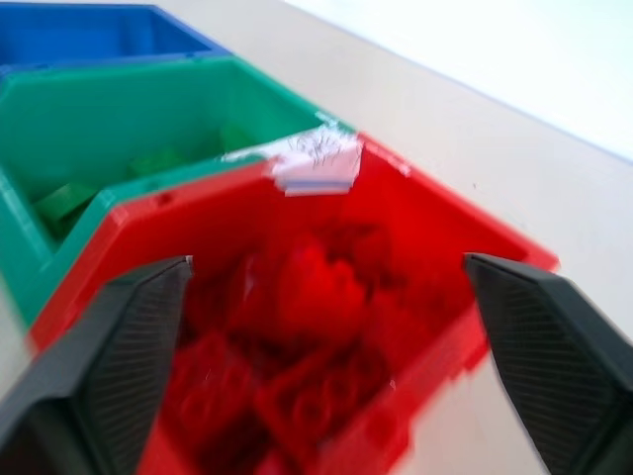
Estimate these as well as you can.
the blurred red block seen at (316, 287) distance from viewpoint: 162 mm.
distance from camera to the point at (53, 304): 141 mm.
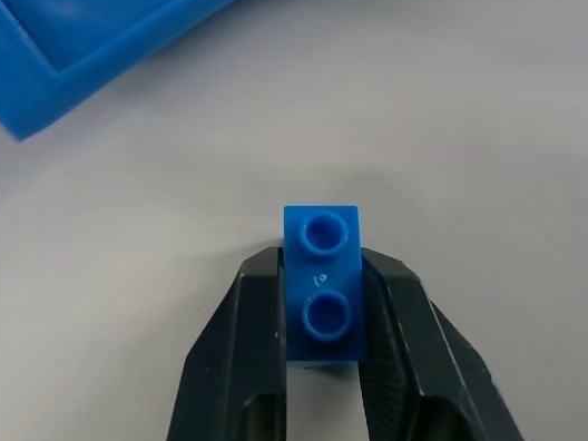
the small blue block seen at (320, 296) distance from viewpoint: 82 mm.
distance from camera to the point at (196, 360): 64 mm.
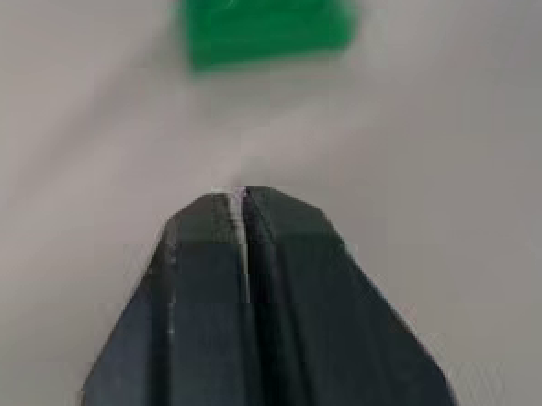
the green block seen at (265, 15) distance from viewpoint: 133 mm.
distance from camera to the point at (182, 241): 78 mm.
